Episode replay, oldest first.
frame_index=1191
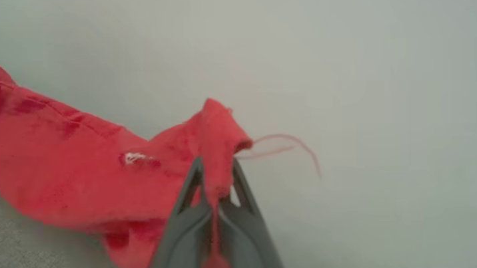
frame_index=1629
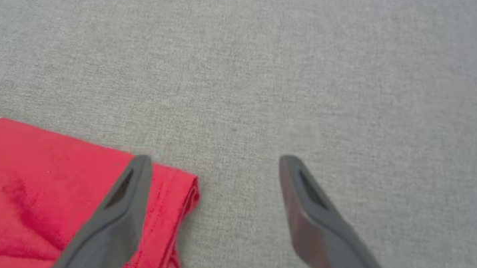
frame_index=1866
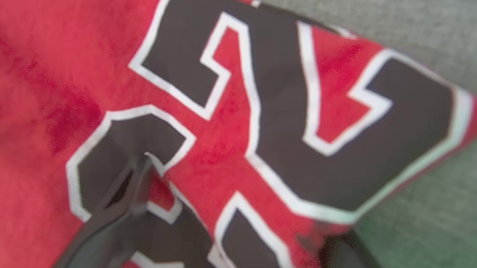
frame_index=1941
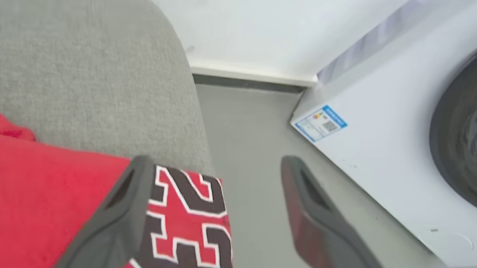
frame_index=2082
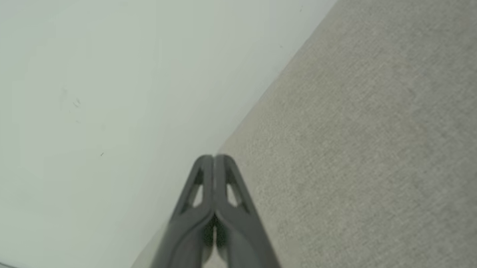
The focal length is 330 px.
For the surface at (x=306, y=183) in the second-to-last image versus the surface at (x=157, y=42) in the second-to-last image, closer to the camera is the surface at (x=306, y=183) in the second-to-last image.
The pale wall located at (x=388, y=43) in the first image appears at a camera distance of 11.2 inches.
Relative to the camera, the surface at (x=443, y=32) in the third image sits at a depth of 2.9 inches.
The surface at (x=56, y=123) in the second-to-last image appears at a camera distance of 8.0 inches.
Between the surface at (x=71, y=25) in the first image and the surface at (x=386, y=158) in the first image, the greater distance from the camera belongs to the surface at (x=71, y=25) in the first image.
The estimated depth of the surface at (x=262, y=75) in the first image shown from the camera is 13.3 inches.
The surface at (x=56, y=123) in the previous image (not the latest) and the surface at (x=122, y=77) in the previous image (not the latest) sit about 2.6 inches from each other.
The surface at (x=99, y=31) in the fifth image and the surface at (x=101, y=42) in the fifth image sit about 0.8 inches from each other.
